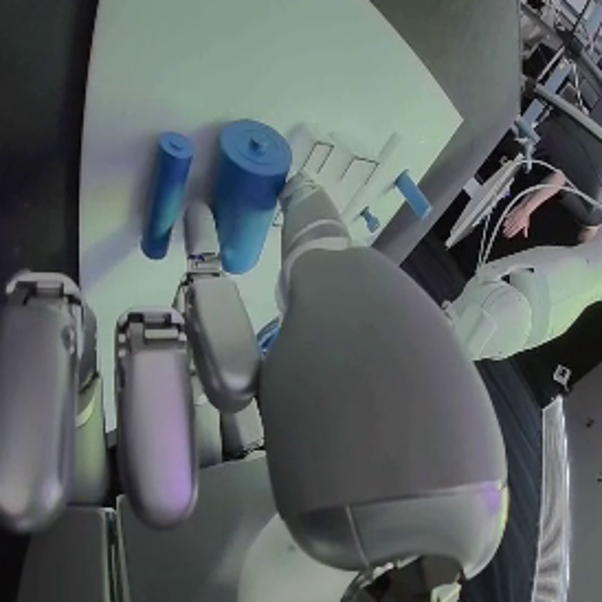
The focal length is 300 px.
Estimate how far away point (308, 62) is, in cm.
12.6
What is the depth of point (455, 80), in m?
0.227
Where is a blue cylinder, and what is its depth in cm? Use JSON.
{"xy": [174, 152], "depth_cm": 10.4}
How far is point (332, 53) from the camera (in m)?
0.131
